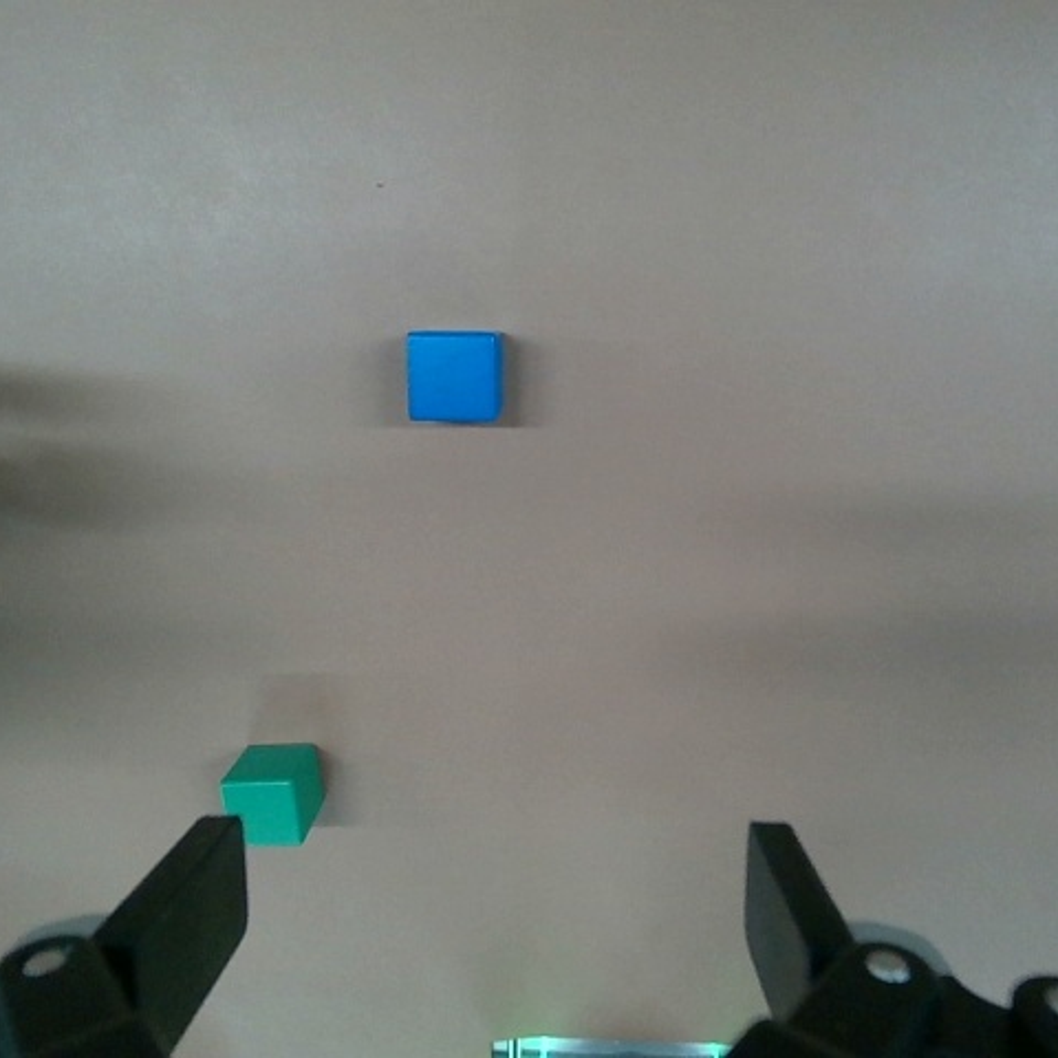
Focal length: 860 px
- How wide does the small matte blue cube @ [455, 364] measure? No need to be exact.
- 2 inches
